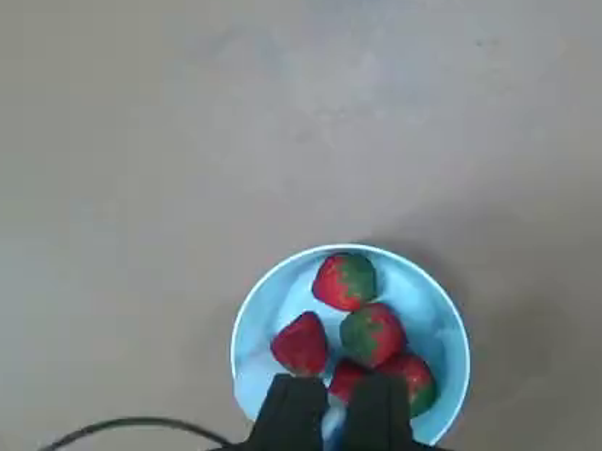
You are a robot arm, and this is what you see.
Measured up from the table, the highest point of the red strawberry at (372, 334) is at four centimetres.
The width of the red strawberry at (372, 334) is three centimetres.
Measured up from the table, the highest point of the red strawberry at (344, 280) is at four centimetres.
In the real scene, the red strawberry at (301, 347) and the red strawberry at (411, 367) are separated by six centimetres, point to point.
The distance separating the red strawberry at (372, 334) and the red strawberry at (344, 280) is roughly three centimetres.
